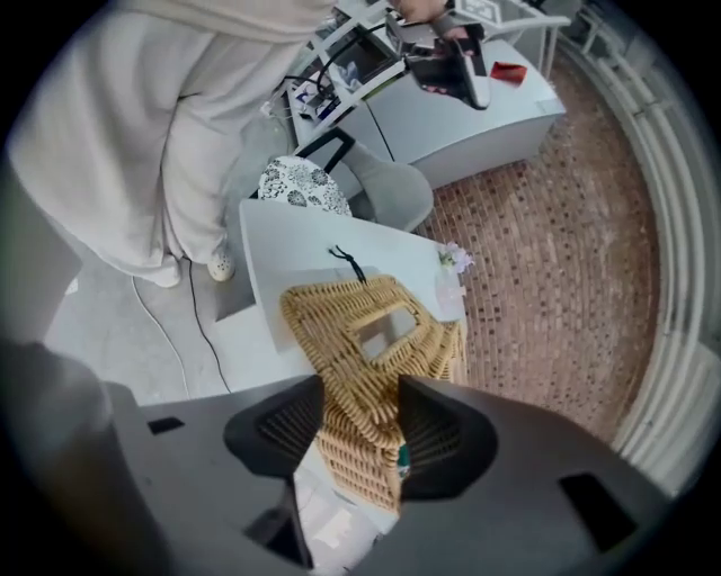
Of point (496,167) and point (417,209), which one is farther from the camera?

point (496,167)

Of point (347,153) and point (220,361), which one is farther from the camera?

point (347,153)

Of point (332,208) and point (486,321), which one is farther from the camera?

point (486,321)

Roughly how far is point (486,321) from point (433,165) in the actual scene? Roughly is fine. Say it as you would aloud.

forty-six inches

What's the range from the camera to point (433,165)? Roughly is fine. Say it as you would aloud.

thirty inches

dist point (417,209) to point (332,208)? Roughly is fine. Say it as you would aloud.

fourteen inches

